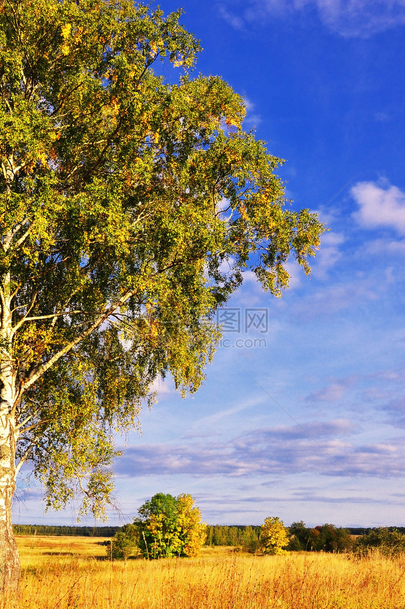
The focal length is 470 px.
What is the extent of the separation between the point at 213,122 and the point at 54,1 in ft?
20.4

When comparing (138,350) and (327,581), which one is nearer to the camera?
(327,581)

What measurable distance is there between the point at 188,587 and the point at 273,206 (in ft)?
41.0

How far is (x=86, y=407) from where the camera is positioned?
50.3 feet

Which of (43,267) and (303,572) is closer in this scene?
(303,572)

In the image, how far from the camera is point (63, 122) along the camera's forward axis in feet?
57.4

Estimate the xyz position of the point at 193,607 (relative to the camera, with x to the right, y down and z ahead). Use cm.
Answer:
(-14, 463, 700)

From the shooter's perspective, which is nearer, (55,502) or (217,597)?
(217,597)

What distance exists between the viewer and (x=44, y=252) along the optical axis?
1440cm

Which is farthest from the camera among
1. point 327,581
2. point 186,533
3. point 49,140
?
point 186,533

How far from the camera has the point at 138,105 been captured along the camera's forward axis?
14875 mm

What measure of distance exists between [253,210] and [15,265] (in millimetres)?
8070

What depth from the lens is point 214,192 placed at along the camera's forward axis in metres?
17.3

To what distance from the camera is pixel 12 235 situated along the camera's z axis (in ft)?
48.3

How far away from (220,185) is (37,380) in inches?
377

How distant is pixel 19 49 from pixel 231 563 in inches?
620

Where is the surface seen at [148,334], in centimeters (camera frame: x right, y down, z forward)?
(-177, 99, 1560)

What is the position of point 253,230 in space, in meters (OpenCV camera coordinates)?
(1.83, -2.66, 17.24)

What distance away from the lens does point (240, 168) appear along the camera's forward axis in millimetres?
16671

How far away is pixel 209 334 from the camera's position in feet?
54.6

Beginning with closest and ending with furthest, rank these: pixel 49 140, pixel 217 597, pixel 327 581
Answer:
pixel 217 597, pixel 327 581, pixel 49 140

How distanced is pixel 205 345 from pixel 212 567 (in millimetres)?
7762

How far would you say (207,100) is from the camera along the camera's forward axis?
57.9 feet
